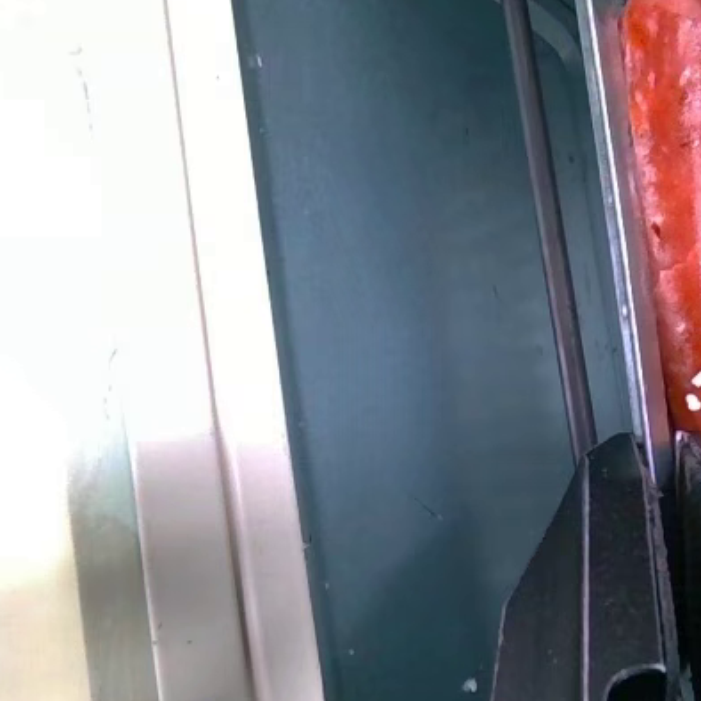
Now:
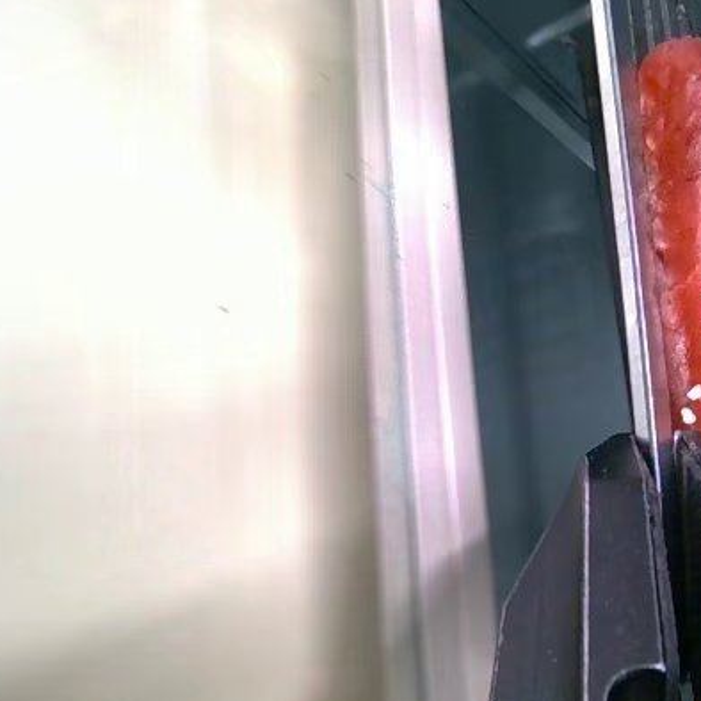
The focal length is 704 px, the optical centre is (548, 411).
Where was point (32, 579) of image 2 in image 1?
out of view
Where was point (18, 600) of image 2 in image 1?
out of view
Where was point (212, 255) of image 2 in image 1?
out of view
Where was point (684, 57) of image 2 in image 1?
moved
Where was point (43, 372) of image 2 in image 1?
out of view
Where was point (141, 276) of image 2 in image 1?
out of view
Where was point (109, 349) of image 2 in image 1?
out of view
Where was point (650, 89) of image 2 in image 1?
moved
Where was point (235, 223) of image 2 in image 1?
out of view
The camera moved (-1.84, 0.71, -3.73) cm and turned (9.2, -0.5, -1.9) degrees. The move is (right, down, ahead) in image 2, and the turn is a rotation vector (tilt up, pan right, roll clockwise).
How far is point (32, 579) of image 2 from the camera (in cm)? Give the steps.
Same point in image 1: out of view, so can't triangulate
Estimated depth: about 11.0 cm
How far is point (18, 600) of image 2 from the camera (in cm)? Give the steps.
Same point in image 1: out of view, so can't triangulate
Estimated depth: about 10.8 cm
